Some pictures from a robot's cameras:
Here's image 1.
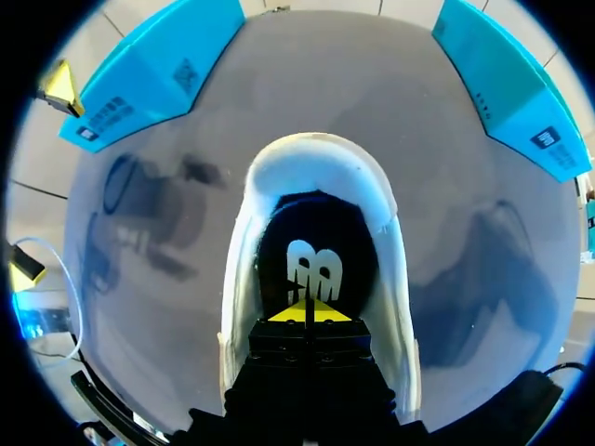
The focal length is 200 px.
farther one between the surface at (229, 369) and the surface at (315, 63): The surface at (315, 63)
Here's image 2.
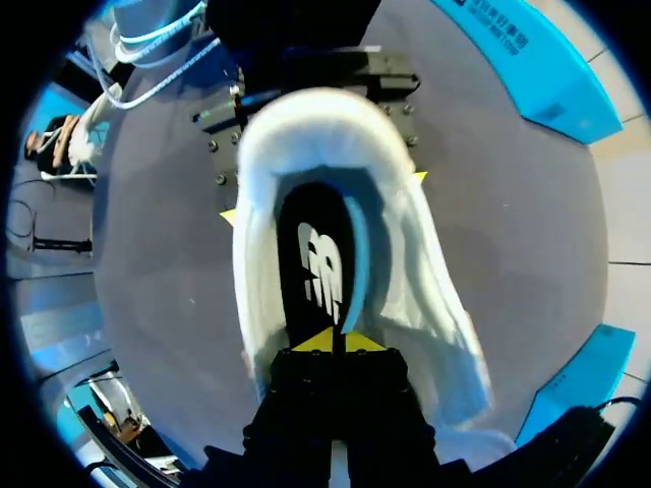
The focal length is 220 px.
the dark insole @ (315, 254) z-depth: 12 centimetres
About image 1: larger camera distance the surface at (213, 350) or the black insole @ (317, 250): The surface at (213, 350)
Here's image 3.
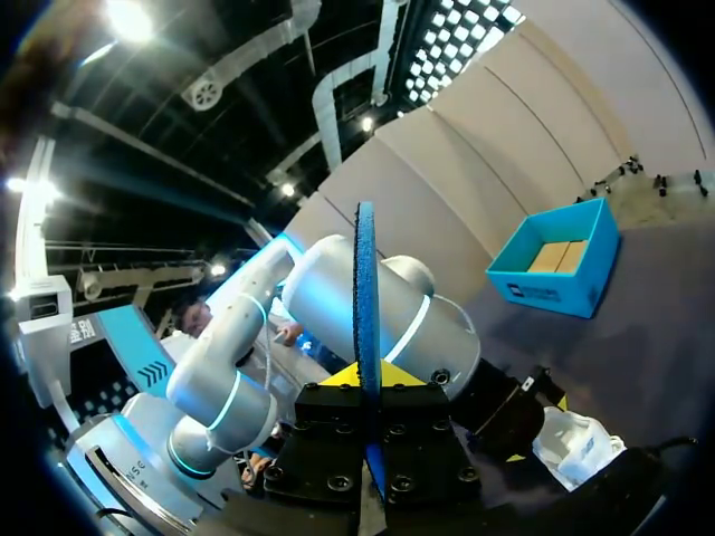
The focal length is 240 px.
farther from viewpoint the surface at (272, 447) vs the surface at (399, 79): The surface at (399, 79)
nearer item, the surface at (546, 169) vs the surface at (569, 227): The surface at (569, 227)
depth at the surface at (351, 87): 456 centimetres
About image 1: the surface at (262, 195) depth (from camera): 7 centimetres
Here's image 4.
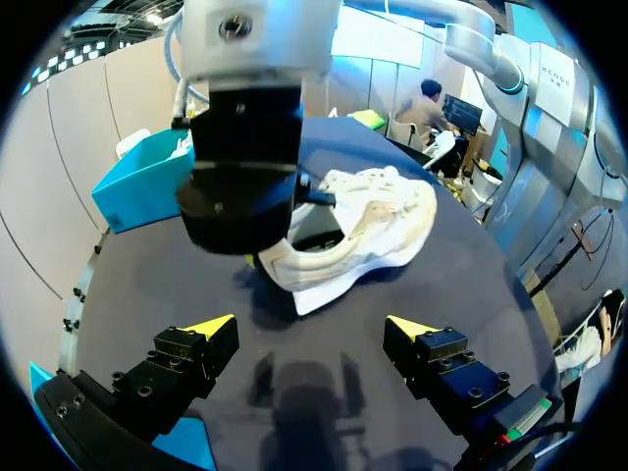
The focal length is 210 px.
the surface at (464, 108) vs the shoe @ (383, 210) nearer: The shoe @ (383, 210)
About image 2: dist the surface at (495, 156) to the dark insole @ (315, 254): 21 centimetres
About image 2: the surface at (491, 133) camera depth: 16 centimetres
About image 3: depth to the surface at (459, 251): 185 centimetres
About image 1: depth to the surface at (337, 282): 10 centimetres
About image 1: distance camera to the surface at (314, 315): 9 centimetres
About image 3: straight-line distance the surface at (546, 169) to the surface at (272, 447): 420 centimetres
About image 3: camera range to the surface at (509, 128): 168 centimetres
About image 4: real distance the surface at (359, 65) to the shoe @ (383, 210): 221 centimetres
